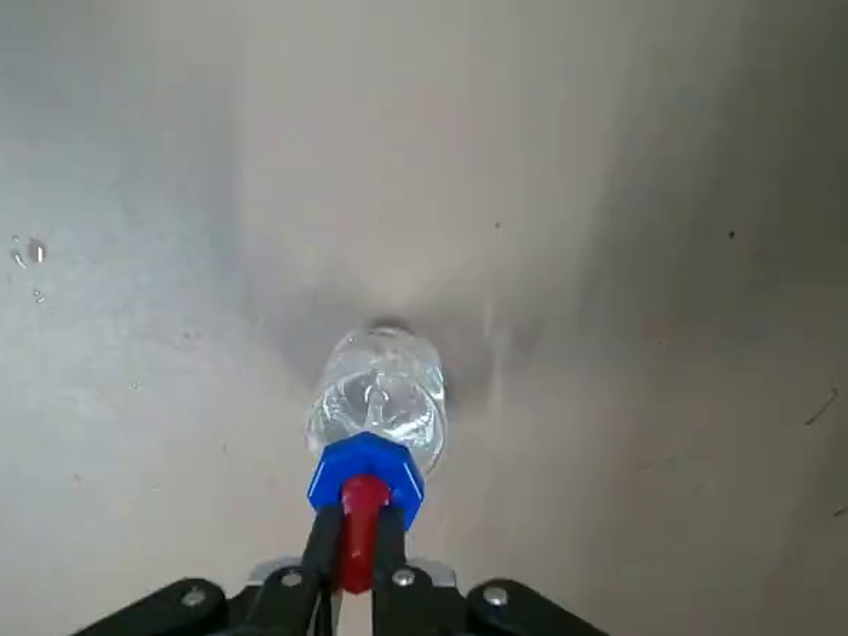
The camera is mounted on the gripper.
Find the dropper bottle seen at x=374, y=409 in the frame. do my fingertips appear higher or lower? lower
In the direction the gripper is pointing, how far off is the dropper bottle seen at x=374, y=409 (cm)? 4 centimeters
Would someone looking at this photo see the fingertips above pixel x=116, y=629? yes
